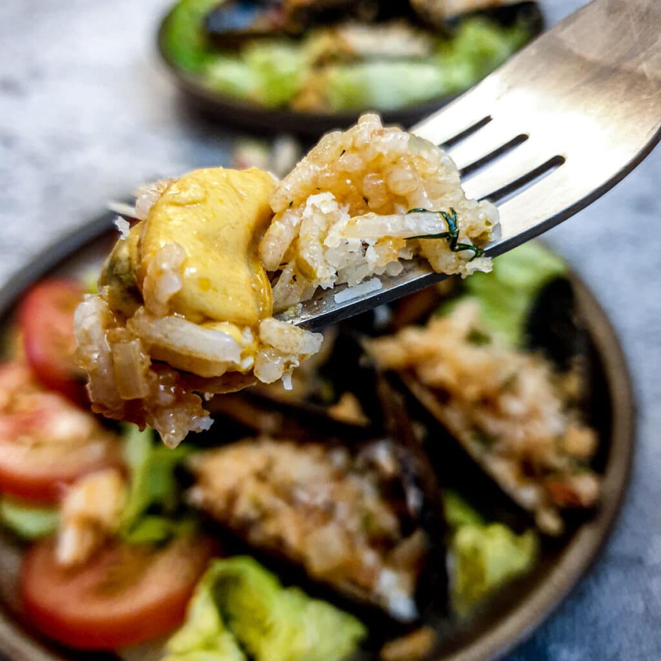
Which is closer: point 625,529, point 393,276?
point 393,276
Tell me the distance from the viewpoint to the mussel shell at 357,440. In cm, please. Leave out the unit.
23.0
Give the depth of the stuffed mussel at 507,383 relative to the camera. In cm, please. Leave out the unit.
23.8
If you measured straight from the mussel shell at 357,440 to point 295,290 with a ruler, what would you get in cm? Leave out the unit.
7.3
How much distance separates the camera from point 295,290 in cm? Leave out the unit.
16.8
